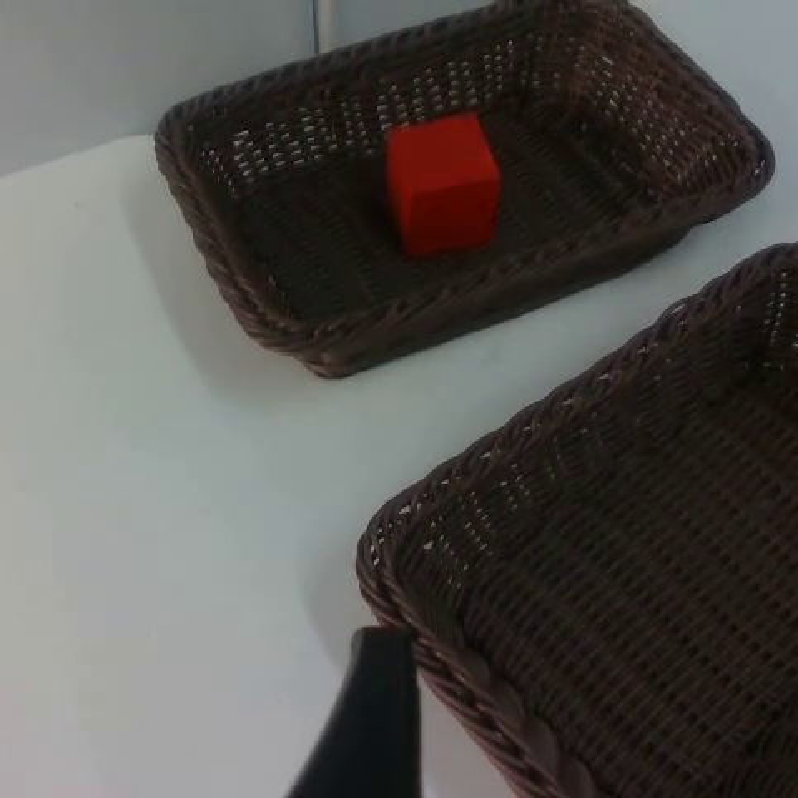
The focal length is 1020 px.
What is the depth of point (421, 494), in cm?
43.1
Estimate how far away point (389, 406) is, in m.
0.533
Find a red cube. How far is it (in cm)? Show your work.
Position in the image: (444, 178)
Opposite edges: (431, 124), (459, 249)
Span in the image = sqrt((459 - 431)**2 + (249 - 124)**2) = 128 px
Actual span ~ 6.8 cm
Distance = focal length * actual span / span in the image = 1020 * 6.8 / 128 = 54.2 cm
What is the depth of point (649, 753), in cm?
41.8
